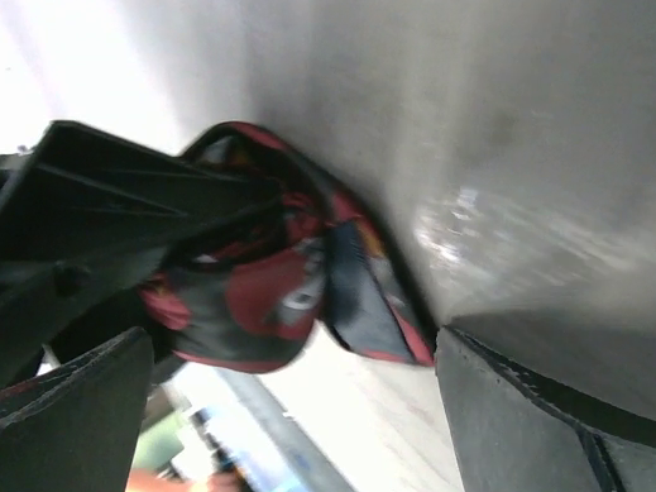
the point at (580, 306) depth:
11 cm
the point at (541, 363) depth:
12 cm
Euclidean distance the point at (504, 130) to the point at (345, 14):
5 cm
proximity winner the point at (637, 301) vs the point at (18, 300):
the point at (637, 301)
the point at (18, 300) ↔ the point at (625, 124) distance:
13 cm
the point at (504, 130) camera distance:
10 cm
